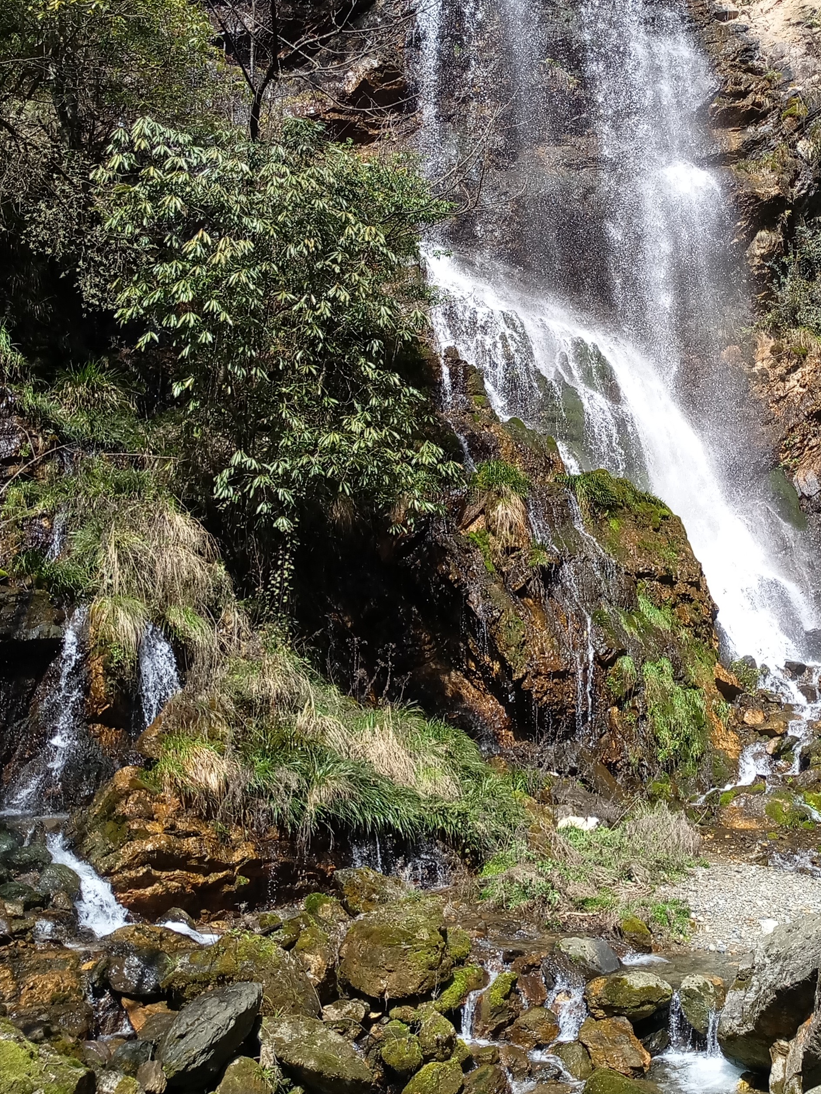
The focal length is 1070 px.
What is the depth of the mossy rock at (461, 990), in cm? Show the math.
Endpoints: (434, 1008), (482, 966)
Actual size: about 36.3 cm
Size in the image = sqrt((482 - 434)^2 + (1008 - 966)^2) = 64 px
Depth = focal length * actual size / size in the image = 1070 * 36.3 / 64 = 606.9 cm
